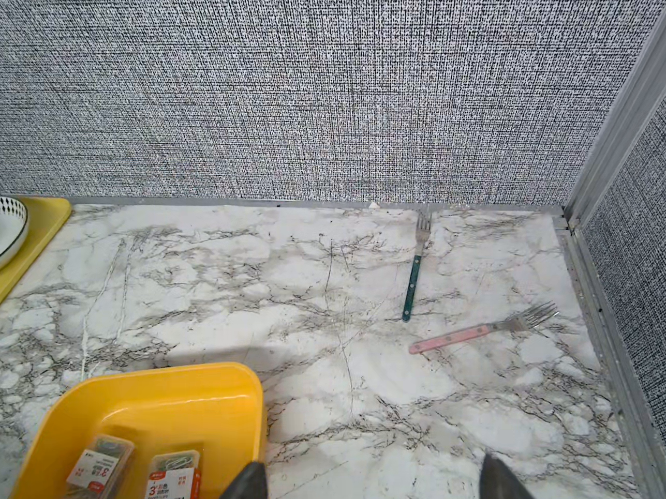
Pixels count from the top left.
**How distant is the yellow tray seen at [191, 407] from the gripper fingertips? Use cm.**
approximately 44.0cm

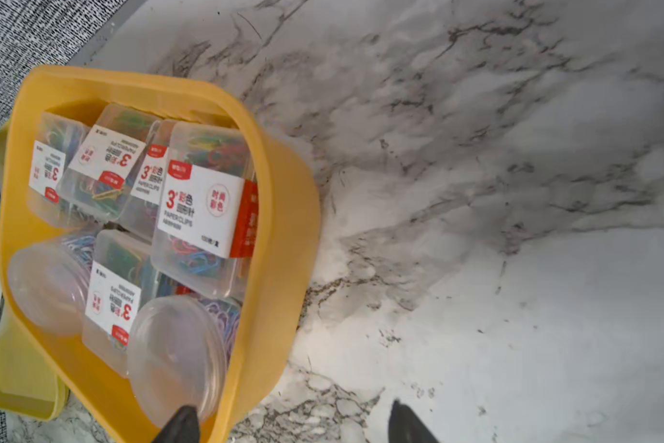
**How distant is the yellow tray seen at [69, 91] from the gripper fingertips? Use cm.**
approximately 24.1cm

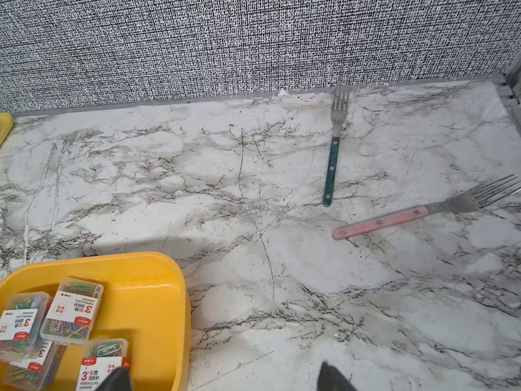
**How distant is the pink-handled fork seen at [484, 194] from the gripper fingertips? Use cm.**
approximately 43.4cm

